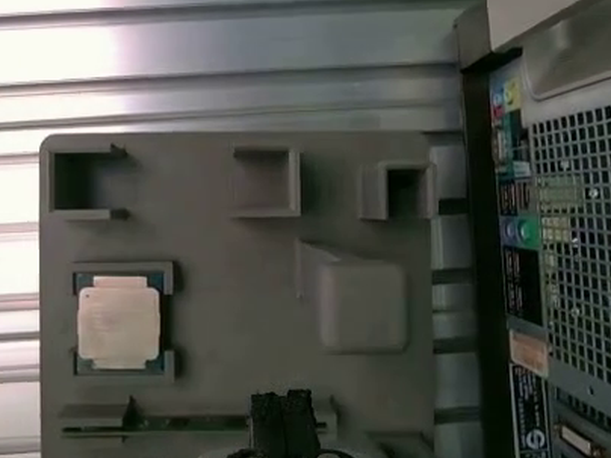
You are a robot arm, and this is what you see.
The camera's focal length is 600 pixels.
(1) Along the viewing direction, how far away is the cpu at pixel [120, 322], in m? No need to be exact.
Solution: Approx. 0.31m
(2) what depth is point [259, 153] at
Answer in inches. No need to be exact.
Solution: Approx. 12in
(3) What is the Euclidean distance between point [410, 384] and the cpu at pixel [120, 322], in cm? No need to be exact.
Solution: Approx. 16cm
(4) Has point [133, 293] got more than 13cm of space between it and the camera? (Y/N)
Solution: Y
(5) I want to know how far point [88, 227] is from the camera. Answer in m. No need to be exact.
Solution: Approx. 0.32m
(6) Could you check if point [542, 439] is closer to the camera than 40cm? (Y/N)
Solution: Y
